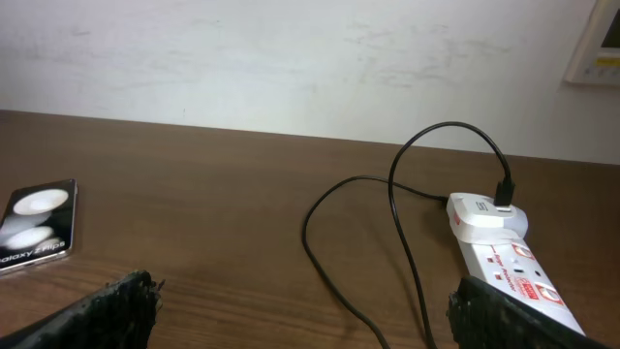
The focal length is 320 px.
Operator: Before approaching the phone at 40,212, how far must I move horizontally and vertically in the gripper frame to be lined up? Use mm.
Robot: 330 to the left and 131 down
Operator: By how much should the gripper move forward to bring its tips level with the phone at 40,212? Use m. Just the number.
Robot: 0.254
